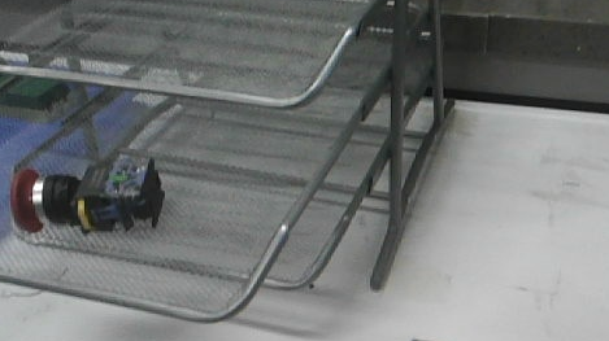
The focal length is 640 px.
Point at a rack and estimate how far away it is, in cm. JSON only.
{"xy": [262, 61], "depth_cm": 41.4}
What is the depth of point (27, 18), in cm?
45.8
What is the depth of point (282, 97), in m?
0.37
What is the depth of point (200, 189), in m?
0.56
